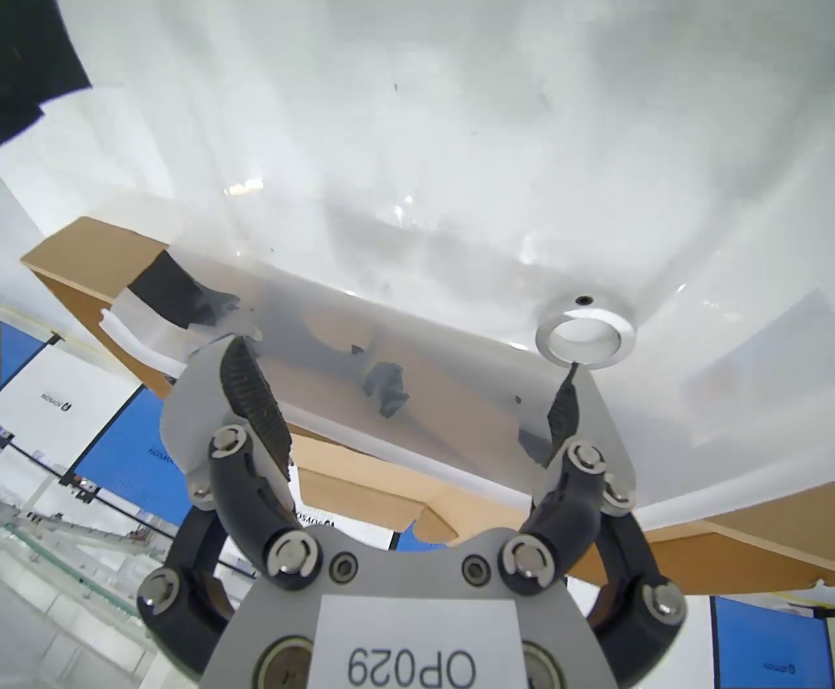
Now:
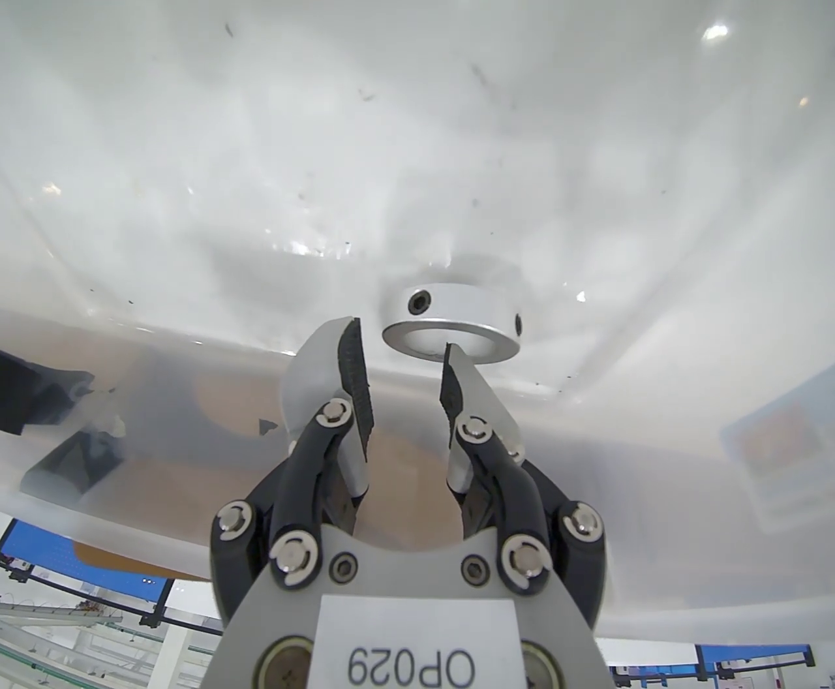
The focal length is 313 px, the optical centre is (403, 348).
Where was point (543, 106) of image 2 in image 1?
[586, 132]
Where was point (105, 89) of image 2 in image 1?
[302, 100]
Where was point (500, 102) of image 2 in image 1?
[557, 128]
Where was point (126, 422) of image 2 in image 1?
[261, 331]
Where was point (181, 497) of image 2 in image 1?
[295, 384]
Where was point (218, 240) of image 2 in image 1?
[350, 208]
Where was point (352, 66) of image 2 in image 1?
[464, 102]
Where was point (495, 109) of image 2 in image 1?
[554, 133]
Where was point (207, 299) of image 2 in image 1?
[330, 251]
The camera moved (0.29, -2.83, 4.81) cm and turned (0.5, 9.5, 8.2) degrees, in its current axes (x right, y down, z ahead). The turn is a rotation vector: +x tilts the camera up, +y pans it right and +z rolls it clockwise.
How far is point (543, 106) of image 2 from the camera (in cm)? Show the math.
In image 1: (586, 132)
Lens distortion: too large to triangulate
Estimated depth ≈ 7.4 cm
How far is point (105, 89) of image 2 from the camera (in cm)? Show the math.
In image 1: (302, 100)
Lens distortion: too large to triangulate
Estimated depth ≈ 8.1 cm
